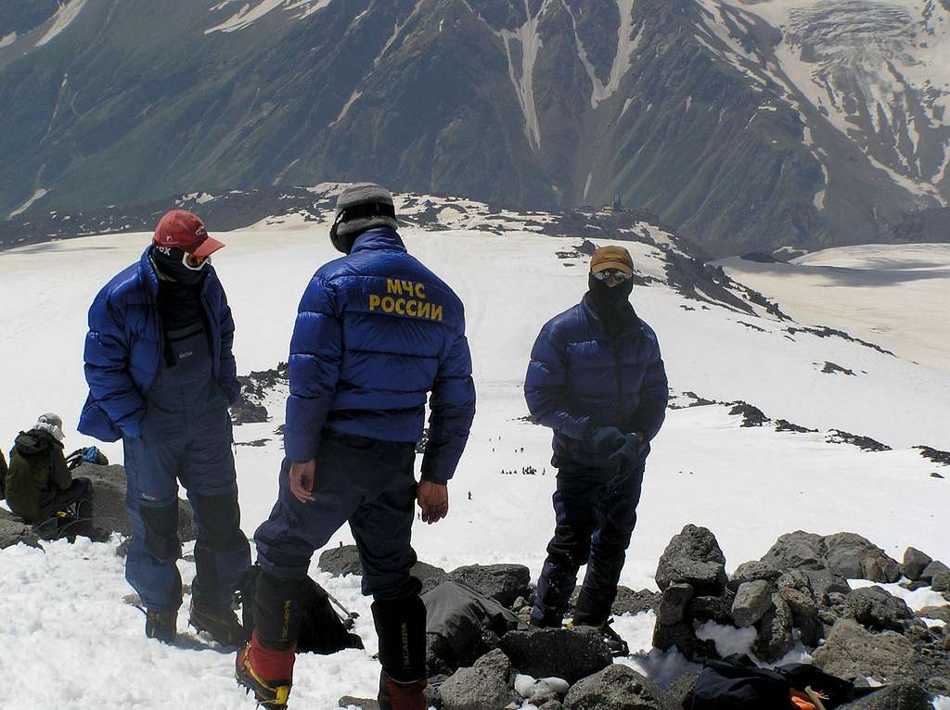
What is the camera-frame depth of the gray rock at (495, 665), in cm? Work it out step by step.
Opposite edges: (473, 664), (512, 678)
Actual size parallel to the image plane ≈ 22.6 cm
Size in pixels = √((512 − 473)² + (678 − 664)²) = 41 px
Focal length ≈ 890 px
Depth = focal length × actual size ÷ size in pixels = 890 × 22.6 ÷ 41 = 490.6 cm
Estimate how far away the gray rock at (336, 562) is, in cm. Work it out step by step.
Opposite edges: (317, 564), (360, 564)
Actual size parallel to the image plane ≈ 36.8 cm
Size in pixels = 360 − 317 = 43 px
Depth = focal length × actual size ÷ size in pixels = 890 × 36.8 ÷ 43 = 761.7 cm
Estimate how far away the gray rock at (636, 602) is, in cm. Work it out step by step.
Opposite edges: (614, 600), (657, 605)
Actual size parallel to the image plane ≈ 33.6 cm
Size in pixels = √((657 − 614)² + (605 − 600)²) = 43 px
Depth = focal length × actual size ÷ size in pixels = 890 × 33.6 ÷ 43 = 695.4 cm
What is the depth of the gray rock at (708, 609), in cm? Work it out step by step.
Opposite edges: (689, 609), (730, 609)
Actual size parallel to the image plane ≈ 25.9 cm
Size in pixels = 730 − 689 = 41 px
Depth = focal length × actual size ÷ size in pixels = 890 × 25.9 ÷ 41 = 562.2 cm
